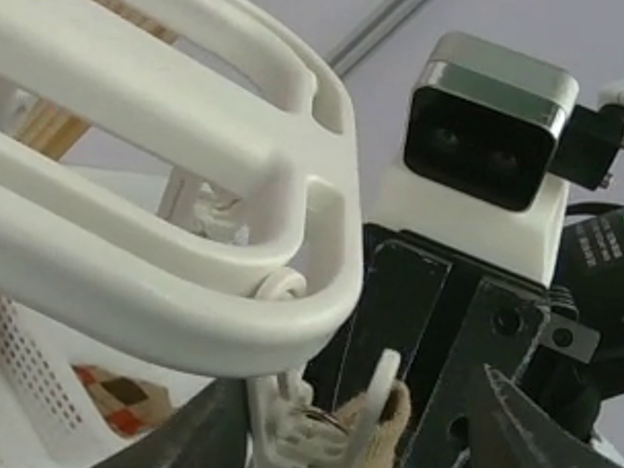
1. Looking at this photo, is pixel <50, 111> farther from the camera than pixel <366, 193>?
Nope.
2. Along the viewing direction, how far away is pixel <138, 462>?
Its depth is about 3.9 in.
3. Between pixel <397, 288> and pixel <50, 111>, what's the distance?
Somewhere around 9.4 in.
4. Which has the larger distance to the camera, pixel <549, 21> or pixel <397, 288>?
It's pixel <549, 21>.
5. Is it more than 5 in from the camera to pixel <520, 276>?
Yep.
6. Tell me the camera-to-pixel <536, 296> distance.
Roughly 8.7 in from the viewpoint.
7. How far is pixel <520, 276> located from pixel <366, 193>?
30.6 in
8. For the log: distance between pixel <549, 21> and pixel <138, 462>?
That's roughly 35.2 in.
